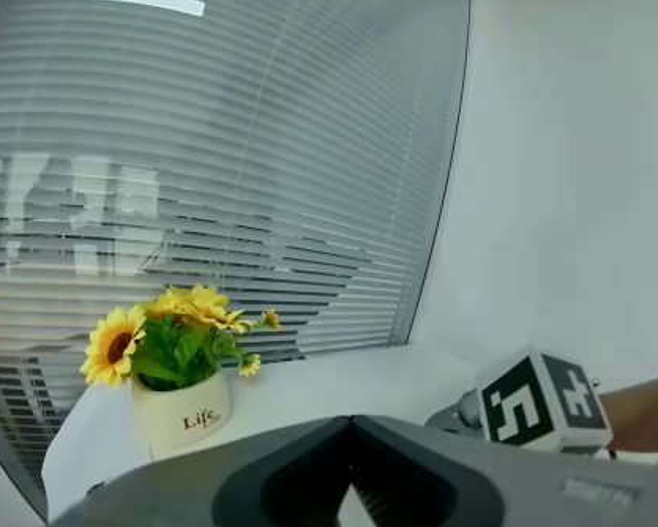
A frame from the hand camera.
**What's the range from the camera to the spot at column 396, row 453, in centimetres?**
I'd estimate 6.2 centimetres.

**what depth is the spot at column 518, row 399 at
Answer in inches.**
I'd estimate 4.4 inches.

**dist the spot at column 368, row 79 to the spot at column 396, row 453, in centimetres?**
They're about 62.0 centimetres apart.

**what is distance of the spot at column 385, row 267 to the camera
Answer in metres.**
Roughly 0.592 metres from the viewpoint.

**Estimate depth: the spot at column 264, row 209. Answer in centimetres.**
The camera is 41.9 centimetres from the spot at column 264, row 209.

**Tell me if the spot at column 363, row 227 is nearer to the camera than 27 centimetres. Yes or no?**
no

